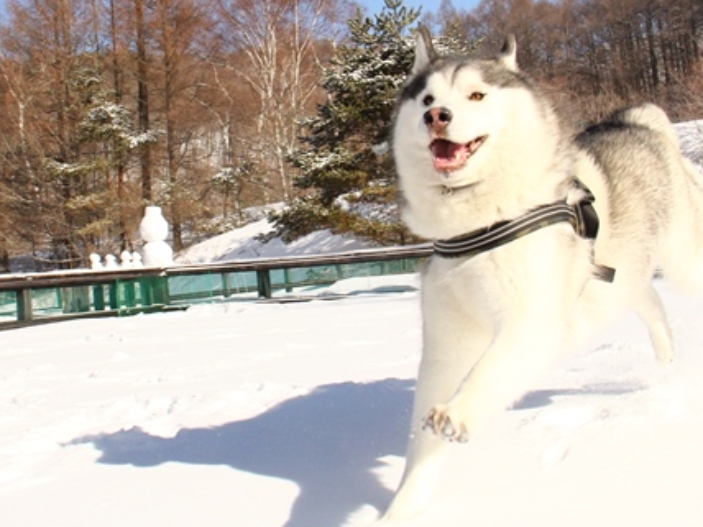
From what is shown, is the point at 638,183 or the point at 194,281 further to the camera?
the point at 194,281

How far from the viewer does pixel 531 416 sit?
361 cm

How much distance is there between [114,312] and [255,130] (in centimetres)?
2198

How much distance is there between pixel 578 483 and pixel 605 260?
103 centimetres

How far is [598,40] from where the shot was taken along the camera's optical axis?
64.3 m

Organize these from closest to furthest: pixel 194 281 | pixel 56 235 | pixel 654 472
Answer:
pixel 654 472 < pixel 194 281 < pixel 56 235

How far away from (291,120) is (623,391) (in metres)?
29.2

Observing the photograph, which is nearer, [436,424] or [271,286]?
[436,424]

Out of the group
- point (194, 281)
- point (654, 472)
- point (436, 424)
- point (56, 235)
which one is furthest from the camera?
point (56, 235)

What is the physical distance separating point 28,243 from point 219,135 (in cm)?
1032

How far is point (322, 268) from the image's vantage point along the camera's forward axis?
53.1 ft

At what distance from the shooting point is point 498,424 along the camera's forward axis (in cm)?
356

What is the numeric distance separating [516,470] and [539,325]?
578mm

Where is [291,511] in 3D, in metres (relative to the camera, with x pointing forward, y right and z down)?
(2.86, -0.21, 0.84)

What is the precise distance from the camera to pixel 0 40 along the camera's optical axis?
1159 inches

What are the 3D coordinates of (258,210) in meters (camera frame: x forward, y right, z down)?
(34.61, -3.99, -2.26)

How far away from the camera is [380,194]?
967 inches

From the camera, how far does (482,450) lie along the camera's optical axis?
10.8 feet

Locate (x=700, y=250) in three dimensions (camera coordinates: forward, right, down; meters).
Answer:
(4.52, 1.81, -0.08)

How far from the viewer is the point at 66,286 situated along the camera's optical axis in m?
12.7

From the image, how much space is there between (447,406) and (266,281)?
12.6 m

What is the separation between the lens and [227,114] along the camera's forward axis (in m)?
34.1

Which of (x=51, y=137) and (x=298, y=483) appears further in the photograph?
(x=51, y=137)
